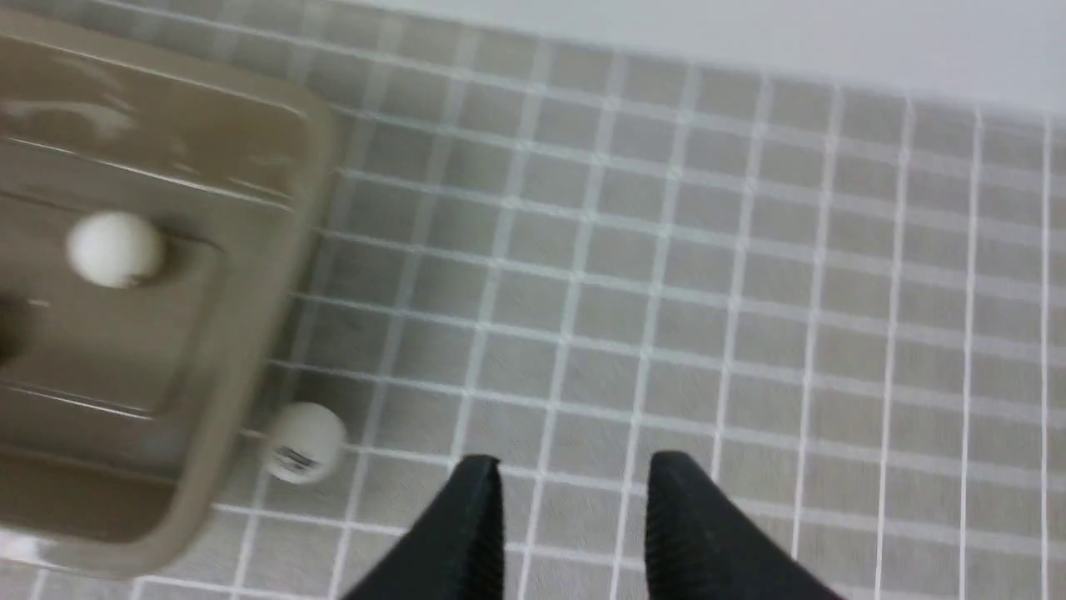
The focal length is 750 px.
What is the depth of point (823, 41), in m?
0.451
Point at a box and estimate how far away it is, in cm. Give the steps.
Location: (251, 333)
Opposite edges: (168, 52), (168, 564)
Size in the image = 564 − 52 = 512 px
Physical size ≈ 22.9 cm
Distance from the camera = focal length × physical size ÷ size in the image = 750 × 22.9 ÷ 512 = 33.5 cm
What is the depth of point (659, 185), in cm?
46.2
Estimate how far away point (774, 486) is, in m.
0.423
